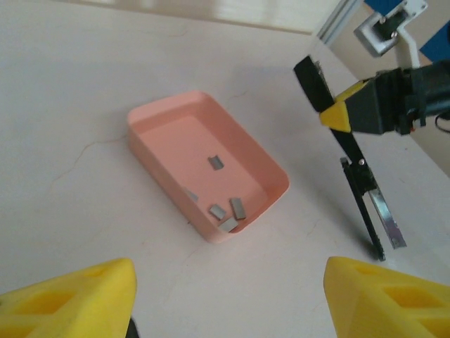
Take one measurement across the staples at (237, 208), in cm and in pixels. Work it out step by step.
Actual size ≈ 2.7 cm
Edge pixels: (234, 197), (241, 218)
Size in the image = √((241 - 234)² + (218 - 197)²) = 22 px
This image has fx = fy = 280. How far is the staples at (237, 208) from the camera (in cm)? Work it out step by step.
Depth = focal length · actual size / size in the image = 280 · 2.7 / 22 = 34.4 cm
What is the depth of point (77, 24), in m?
0.42
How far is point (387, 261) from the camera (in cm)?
38.7
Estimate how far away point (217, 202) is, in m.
0.33
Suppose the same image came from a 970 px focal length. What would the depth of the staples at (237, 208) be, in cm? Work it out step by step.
Depth = focal length · actual size / size in the image = 970 · 2.7 / 22 = 119.0 cm
